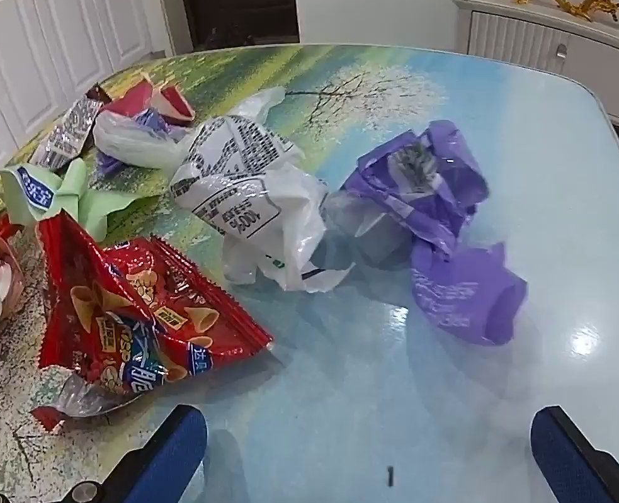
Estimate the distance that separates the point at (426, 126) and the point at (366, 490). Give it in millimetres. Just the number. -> 203
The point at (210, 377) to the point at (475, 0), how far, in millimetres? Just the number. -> 1141
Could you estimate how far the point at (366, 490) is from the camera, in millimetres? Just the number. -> 95
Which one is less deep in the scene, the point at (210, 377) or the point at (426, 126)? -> point at (210, 377)
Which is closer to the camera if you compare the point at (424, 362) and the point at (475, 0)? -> point at (424, 362)
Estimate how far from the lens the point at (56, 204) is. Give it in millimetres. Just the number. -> 168
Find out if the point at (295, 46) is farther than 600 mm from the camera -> No.
